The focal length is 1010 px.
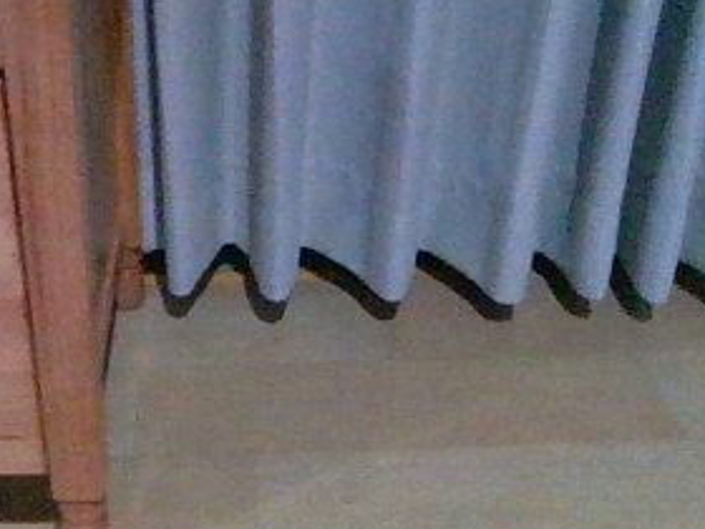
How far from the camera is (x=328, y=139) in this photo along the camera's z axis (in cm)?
96.4

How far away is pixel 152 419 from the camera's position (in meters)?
0.950

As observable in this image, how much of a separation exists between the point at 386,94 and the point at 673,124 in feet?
0.896

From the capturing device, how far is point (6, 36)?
51.7 cm

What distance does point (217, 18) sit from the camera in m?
0.888

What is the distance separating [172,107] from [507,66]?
12.17 inches

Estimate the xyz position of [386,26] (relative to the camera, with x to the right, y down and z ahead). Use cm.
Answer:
(2.9, -21.1, 89.7)

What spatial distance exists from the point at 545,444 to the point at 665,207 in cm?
26.3

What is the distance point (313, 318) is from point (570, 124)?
1.095 ft

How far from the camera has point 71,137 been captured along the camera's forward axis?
1.811 ft

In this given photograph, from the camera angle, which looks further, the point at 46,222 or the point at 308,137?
the point at 308,137

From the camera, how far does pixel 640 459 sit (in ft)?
3.110

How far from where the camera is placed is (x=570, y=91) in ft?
3.160

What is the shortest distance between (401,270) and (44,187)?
49.9 centimetres

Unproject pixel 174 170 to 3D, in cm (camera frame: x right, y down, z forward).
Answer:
(-16.9, -8.9, 93.7)

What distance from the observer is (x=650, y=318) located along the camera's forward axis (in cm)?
112.6

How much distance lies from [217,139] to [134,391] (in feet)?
0.861

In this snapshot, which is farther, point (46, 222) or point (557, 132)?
point (557, 132)

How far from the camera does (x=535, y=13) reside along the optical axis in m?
0.901

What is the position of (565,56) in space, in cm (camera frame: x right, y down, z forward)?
(18.6, -18.4, 91.2)
